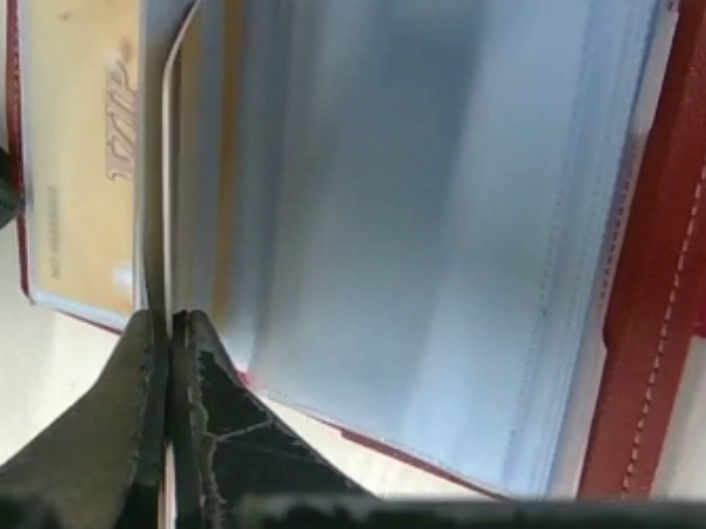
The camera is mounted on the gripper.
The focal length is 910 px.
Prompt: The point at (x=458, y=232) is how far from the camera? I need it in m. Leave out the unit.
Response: 0.173

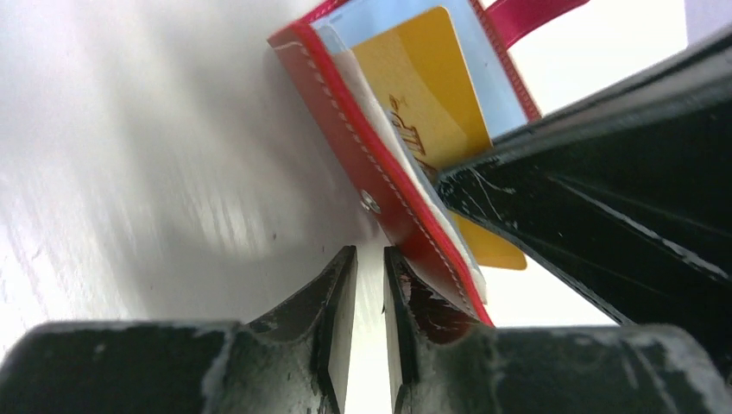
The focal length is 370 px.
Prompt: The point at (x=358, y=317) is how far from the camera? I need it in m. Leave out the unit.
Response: 0.150

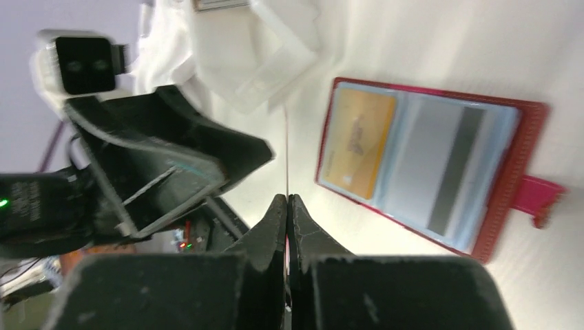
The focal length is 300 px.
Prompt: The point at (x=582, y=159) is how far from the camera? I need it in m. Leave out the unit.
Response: 0.155

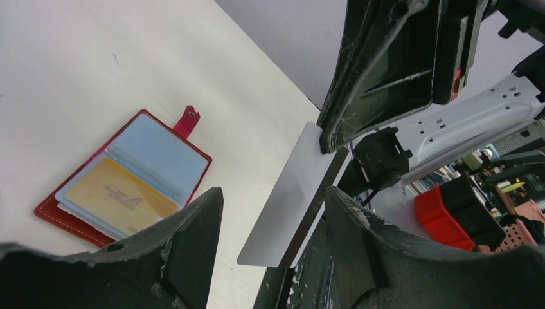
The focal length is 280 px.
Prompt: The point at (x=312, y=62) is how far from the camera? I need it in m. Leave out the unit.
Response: 0.719

